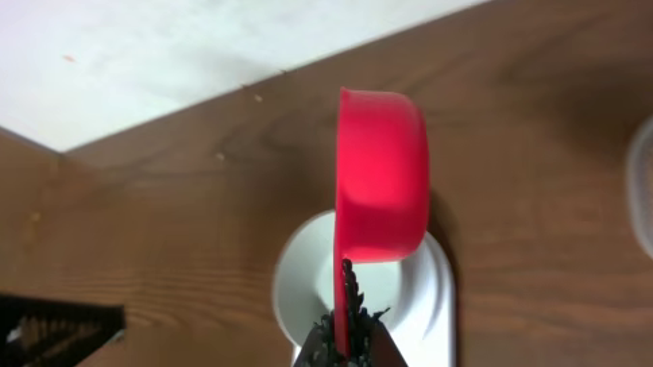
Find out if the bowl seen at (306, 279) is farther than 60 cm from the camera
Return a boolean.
False
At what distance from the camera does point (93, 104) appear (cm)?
77.1 cm.
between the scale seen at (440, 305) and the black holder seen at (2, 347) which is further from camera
The scale.
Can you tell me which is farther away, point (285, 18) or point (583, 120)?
Point (285, 18).
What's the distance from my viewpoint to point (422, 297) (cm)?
35.2 cm.
